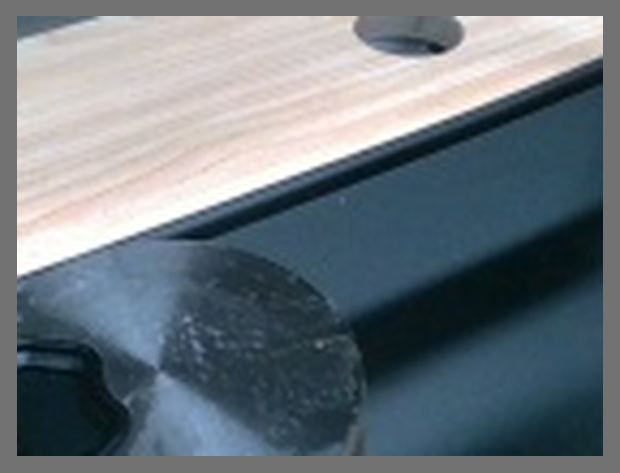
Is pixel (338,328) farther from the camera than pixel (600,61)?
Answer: No.
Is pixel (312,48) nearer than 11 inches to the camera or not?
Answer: No.
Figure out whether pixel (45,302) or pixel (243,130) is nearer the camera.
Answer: pixel (45,302)
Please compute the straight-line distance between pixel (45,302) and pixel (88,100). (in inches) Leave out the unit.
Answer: 9.6
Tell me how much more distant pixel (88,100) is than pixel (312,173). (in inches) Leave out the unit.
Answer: 1.9
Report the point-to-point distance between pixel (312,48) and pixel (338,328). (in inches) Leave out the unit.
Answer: 11.4
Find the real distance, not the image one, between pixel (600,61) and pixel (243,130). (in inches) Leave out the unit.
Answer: 5.4
